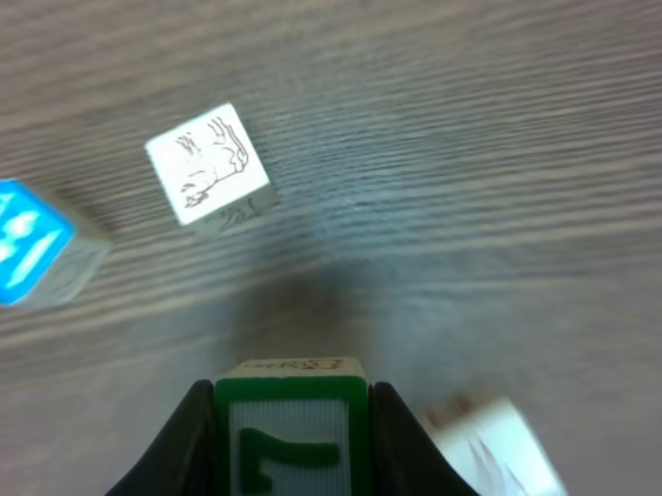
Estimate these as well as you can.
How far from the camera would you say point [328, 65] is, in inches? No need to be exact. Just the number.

7

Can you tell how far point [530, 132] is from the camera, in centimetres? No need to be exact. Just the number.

17

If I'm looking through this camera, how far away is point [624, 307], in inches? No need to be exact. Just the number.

6

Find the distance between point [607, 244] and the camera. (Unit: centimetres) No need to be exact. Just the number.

17

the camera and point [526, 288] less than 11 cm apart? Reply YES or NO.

NO

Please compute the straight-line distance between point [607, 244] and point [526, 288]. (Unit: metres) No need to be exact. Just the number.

0.03

